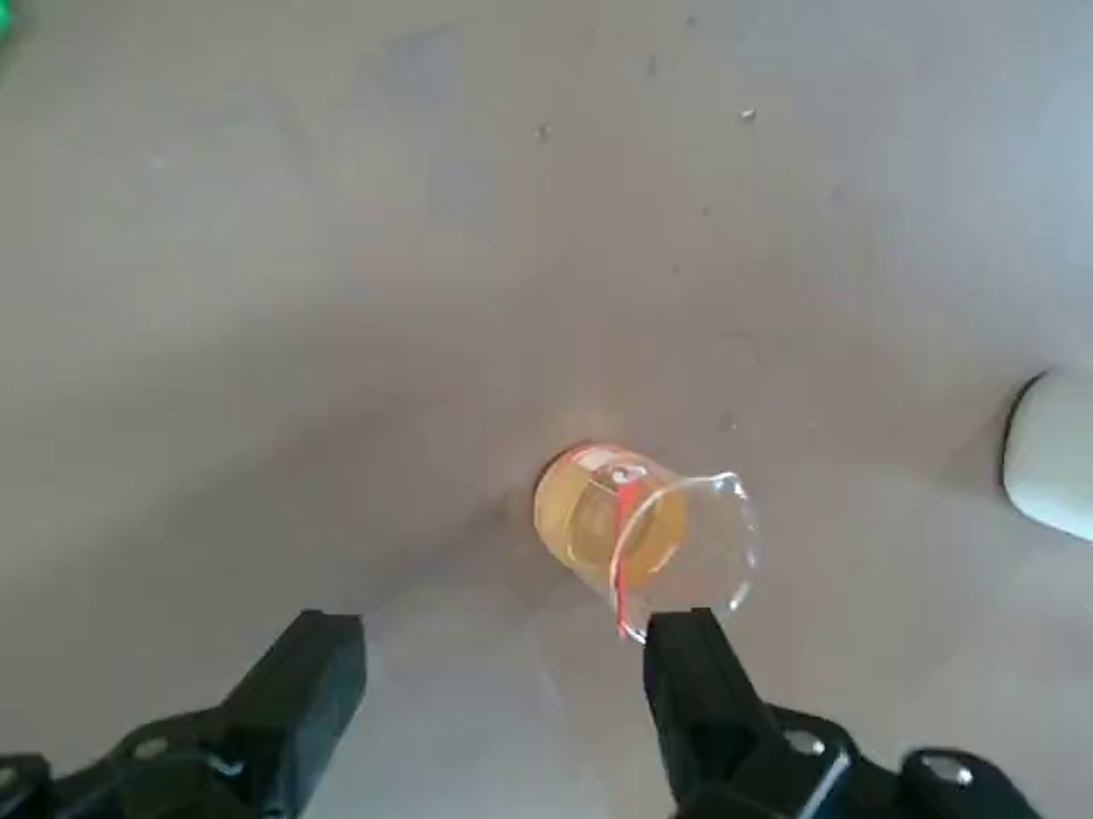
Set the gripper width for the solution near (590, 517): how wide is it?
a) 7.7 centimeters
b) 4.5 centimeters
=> a)
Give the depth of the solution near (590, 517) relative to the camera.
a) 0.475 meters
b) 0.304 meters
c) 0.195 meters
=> b)
